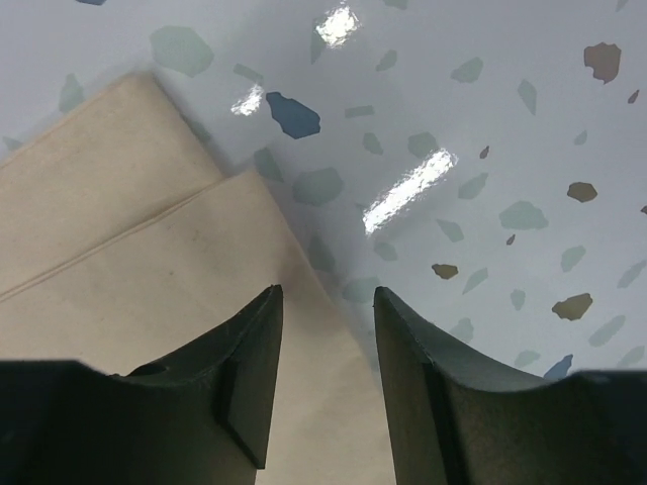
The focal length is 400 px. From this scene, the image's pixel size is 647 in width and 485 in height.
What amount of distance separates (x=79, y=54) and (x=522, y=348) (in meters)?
0.22

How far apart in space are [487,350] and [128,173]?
0.586 ft

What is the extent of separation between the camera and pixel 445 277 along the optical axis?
177 millimetres

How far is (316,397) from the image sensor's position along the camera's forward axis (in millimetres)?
198

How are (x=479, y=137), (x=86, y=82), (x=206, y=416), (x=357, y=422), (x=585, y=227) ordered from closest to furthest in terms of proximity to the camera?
(x=206, y=416) < (x=86, y=82) < (x=479, y=137) < (x=585, y=227) < (x=357, y=422)

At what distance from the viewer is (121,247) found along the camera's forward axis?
0.16 meters

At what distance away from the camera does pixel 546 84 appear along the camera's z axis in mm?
148

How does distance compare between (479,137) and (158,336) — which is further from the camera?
(158,336)

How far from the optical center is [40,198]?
146 millimetres

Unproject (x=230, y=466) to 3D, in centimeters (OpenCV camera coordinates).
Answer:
(-2.0, 4.3, 7.8)

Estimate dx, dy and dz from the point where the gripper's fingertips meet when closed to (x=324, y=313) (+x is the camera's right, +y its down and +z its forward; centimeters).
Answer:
(-0.2, 1.1, 3.0)

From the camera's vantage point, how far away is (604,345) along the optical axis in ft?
0.67

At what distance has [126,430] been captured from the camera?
0.141 ft

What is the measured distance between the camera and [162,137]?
14.2 cm

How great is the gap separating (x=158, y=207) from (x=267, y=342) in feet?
0.25

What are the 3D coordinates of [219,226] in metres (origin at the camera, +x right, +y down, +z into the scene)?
(-0.044, -0.009, 0.158)

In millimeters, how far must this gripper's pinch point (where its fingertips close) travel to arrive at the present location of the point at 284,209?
39

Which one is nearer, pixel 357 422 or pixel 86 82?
pixel 86 82

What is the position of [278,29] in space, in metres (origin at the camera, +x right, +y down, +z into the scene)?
(-0.018, -0.074, 0.133)

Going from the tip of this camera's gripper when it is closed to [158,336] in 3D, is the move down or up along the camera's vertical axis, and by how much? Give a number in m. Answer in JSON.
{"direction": "down", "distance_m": 0.021}

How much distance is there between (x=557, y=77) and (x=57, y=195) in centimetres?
19.3

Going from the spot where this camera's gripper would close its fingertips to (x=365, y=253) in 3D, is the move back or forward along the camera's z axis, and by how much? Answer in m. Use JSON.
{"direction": "forward", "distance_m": 0.019}

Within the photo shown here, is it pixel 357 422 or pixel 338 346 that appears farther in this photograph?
pixel 357 422

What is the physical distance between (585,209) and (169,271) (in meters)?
0.18

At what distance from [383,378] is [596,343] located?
0.14 meters

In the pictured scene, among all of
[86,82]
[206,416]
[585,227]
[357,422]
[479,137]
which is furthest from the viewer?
[357,422]

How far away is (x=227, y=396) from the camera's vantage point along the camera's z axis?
71mm
